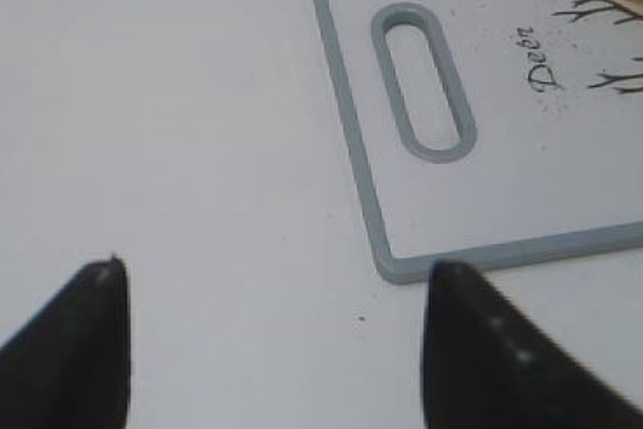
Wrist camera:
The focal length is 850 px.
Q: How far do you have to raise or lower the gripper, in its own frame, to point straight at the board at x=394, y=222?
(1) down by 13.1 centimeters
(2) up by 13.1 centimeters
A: 1
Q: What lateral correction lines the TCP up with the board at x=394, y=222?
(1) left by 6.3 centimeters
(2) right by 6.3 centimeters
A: 2
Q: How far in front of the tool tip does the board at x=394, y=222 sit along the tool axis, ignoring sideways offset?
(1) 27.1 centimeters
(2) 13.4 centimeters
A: 1
